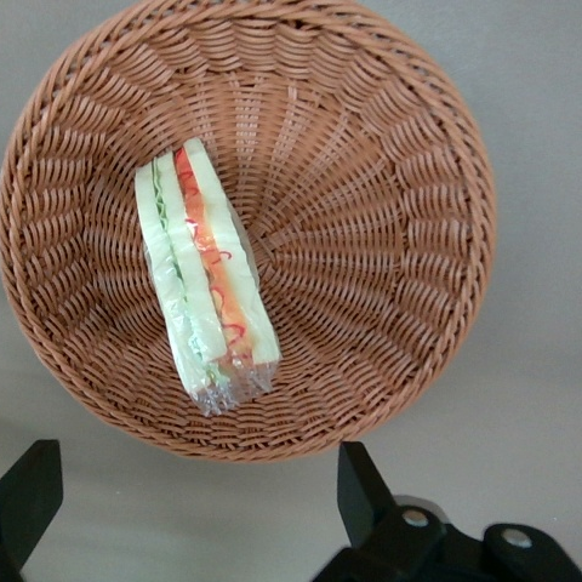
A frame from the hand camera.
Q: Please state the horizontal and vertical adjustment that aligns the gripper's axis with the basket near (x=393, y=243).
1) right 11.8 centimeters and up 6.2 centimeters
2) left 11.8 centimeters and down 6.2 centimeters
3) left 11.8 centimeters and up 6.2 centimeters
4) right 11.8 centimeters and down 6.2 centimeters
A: 1
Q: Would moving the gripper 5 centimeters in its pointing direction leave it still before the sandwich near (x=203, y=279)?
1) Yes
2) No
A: 1
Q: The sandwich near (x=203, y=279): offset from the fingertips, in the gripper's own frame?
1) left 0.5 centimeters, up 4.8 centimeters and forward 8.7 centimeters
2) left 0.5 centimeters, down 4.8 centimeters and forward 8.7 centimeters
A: 1
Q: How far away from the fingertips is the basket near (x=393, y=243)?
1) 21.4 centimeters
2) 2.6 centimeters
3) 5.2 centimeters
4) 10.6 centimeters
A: 1
